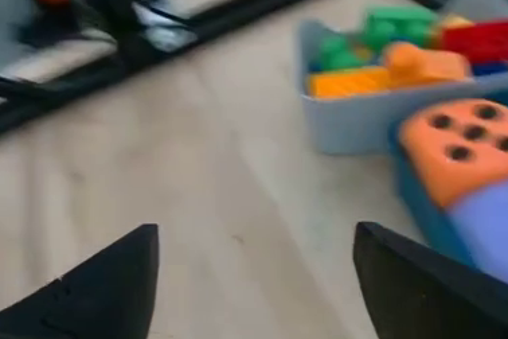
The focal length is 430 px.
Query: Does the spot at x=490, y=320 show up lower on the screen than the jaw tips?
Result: Yes
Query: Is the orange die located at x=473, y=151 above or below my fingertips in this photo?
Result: Above
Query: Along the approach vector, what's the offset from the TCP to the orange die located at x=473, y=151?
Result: 0.192 m
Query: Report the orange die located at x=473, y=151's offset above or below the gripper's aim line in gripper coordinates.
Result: Down: 0.041 m
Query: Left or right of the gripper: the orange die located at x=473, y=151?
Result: Right
